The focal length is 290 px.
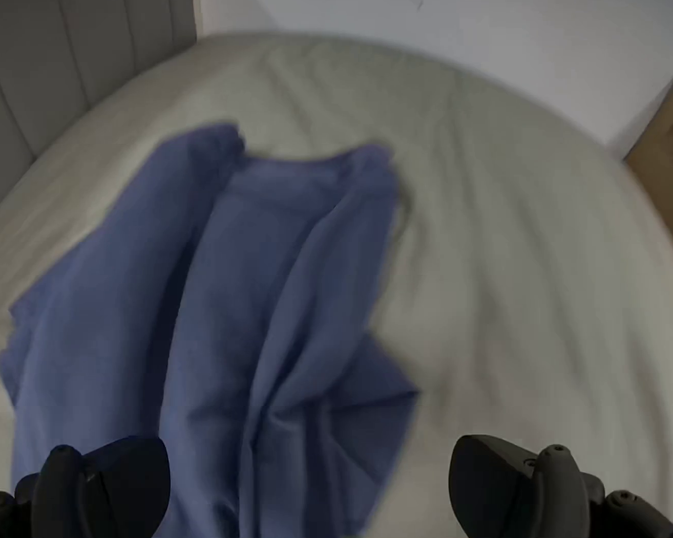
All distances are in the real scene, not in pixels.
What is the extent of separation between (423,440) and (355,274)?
10.5 cm

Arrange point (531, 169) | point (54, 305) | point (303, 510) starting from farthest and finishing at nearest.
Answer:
1. point (531, 169)
2. point (54, 305)
3. point (303, 510)

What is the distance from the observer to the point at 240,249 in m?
0.187

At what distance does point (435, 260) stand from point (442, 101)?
33.9cm

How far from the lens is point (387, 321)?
0.561ft

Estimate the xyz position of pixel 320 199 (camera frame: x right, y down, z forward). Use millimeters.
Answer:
(-12, -53, 218)

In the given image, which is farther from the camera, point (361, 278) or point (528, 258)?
point (528, 258)

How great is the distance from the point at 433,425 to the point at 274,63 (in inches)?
20.55

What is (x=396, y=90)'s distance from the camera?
0.388 metres

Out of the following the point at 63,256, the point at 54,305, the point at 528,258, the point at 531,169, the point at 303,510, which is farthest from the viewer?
the point at 531,169

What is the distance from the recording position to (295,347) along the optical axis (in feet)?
0.484

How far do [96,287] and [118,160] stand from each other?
0.533ft

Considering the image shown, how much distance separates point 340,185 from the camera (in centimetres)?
22.9

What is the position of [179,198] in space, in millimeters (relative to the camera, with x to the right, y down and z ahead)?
(-109, -53, 182)

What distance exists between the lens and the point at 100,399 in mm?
115

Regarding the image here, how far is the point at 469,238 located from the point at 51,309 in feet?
1.046

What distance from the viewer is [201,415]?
11.9 centimetres

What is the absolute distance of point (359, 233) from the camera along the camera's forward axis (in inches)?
7.84

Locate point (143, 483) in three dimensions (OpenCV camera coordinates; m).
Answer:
(-0.051, 0.056, 0.050)

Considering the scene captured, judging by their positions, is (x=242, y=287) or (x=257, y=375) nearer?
(x=257, y=375)

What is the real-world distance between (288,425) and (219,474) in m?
0.043

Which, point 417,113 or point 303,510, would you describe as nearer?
point 303,510

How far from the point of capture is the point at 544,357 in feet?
0.574
